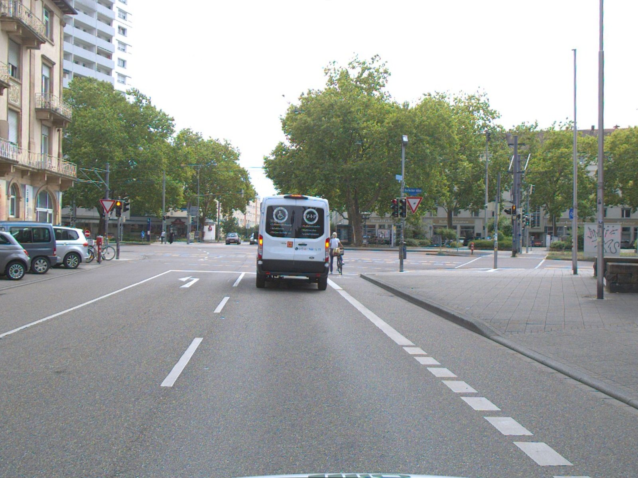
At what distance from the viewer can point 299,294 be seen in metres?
16.5

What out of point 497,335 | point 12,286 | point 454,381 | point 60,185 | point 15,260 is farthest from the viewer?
point 60,185

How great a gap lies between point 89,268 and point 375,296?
1546cm

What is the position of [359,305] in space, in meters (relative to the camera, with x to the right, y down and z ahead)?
(0.90, 1.42, 14.41)

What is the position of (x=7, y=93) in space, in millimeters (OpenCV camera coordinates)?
(-16669, -7424, 34554)

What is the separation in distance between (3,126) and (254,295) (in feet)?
78.4

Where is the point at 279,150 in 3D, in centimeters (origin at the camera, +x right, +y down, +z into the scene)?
(-459, -990, 7525)

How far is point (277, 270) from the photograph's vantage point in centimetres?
1739

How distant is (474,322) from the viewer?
11.2 meters

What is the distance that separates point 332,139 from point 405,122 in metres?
8.01

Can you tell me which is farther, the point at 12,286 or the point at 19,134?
the point at 19,134

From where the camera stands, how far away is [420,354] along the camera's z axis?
843 cm

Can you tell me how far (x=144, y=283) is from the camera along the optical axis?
20.3 metres

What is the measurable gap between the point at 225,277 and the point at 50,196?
24.0 metres

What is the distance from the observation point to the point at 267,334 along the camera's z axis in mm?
9860

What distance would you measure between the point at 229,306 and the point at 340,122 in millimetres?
58549

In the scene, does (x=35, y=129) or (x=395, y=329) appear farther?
(x=35, y=129)

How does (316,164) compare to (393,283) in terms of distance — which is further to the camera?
(316,164)

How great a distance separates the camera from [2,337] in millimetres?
9586

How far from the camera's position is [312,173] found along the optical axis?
7032cm

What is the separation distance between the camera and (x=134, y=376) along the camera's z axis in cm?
686

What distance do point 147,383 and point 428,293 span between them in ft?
35.7

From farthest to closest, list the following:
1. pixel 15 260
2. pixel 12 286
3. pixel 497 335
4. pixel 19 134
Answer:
pixel 19 134
pixel 15 260
pixel 12 286
pixel 497 335
